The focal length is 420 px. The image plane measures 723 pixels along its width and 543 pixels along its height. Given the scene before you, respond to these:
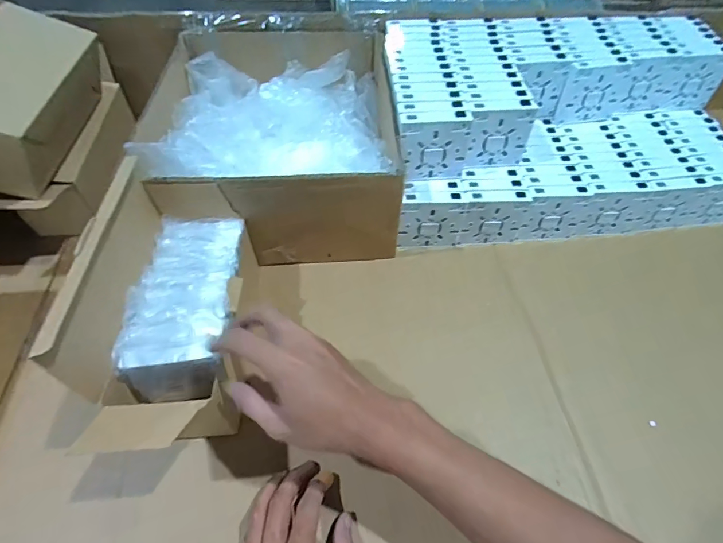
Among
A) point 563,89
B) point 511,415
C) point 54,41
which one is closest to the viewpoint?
point 511,415

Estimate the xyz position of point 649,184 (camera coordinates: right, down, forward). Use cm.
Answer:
(39.4, -11.8, 54.5)

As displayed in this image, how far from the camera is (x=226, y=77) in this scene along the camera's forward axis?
652mm

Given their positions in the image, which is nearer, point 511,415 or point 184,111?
point 511,415

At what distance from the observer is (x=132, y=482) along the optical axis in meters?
0.41

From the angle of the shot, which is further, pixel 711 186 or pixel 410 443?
pixel 711 186

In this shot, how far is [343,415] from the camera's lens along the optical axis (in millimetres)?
306

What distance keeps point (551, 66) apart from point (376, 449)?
0.56 meters

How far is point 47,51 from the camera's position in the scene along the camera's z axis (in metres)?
0.50

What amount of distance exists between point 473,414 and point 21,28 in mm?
669

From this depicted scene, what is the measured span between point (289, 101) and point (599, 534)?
0.56 m

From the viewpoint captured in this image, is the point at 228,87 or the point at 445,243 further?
the point at 228,87

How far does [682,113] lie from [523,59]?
0.981 ft

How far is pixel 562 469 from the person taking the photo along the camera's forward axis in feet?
1.35

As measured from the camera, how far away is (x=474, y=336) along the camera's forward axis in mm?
499

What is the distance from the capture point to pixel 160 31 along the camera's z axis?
0.65 meters

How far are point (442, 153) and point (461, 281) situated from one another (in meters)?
0.17

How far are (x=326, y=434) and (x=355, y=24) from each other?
0.59 meters

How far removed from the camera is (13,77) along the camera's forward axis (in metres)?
0.47

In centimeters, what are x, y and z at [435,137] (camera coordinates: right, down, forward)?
(9.1, -16.1, 49.8)

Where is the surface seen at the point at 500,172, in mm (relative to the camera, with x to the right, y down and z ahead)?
(192, -135, 560)

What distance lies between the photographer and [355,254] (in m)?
0.57

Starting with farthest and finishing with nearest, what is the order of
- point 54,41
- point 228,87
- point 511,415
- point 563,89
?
point 228,87
point 563,89
point 54,41
point 511,415
